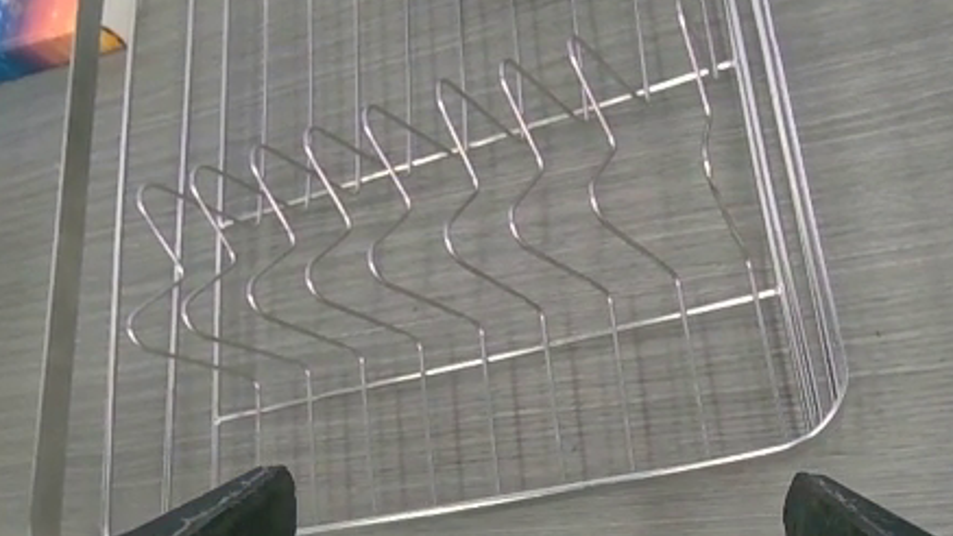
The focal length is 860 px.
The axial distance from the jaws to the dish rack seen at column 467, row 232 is 253 millimetres.
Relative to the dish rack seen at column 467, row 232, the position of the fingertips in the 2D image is lower.
